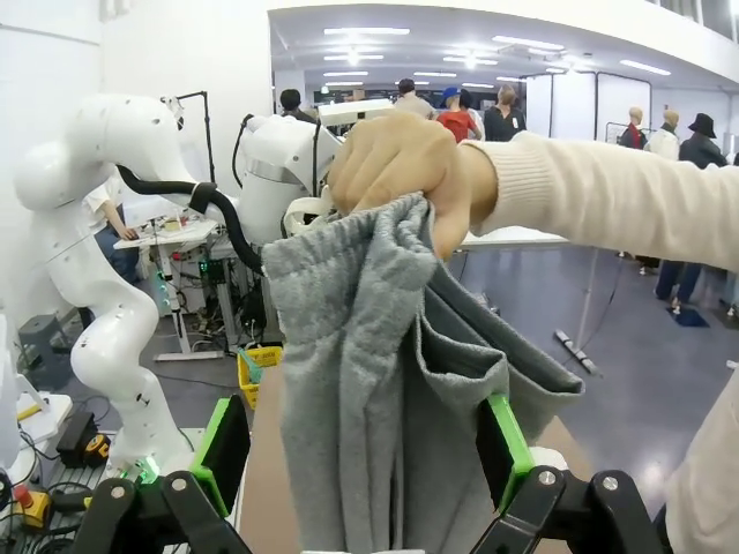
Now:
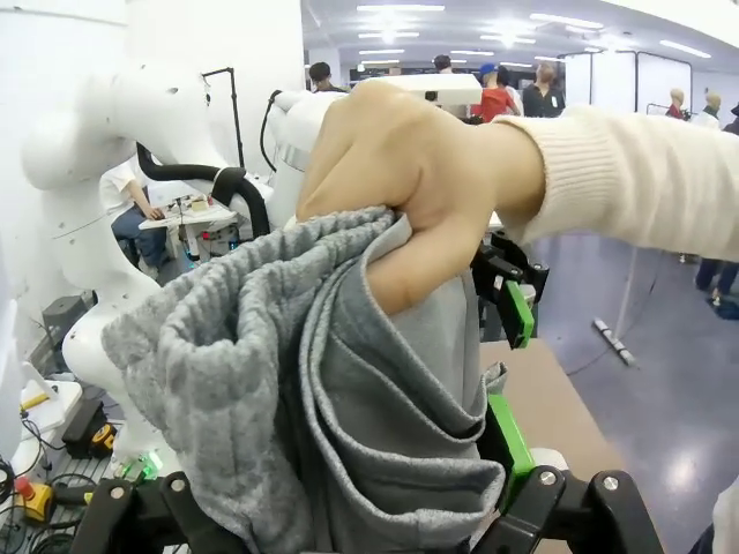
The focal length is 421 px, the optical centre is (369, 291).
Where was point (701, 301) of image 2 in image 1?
[661, 310]
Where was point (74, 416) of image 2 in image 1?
[67, 426]
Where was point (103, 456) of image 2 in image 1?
[97, 465]
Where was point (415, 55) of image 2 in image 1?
[378, 78]
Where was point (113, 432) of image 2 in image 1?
[107, 441]
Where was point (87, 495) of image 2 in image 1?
[86, 499]
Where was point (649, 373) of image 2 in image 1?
[611, 380]
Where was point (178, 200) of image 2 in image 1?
[152, 220]
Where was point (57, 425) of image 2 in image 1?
[50, 435]
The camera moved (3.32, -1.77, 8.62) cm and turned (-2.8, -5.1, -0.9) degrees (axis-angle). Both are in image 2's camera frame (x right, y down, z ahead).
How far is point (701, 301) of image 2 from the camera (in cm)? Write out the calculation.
Same point in image 1: (661, 310)
Lens distortion: too large to triangulate
Depth by eye: about 253.5 cm
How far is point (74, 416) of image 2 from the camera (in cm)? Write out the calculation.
Same point in image 1: (67, 426)
Lens distortion: too large to triangulate
Depth by eye: about 85.5 cm
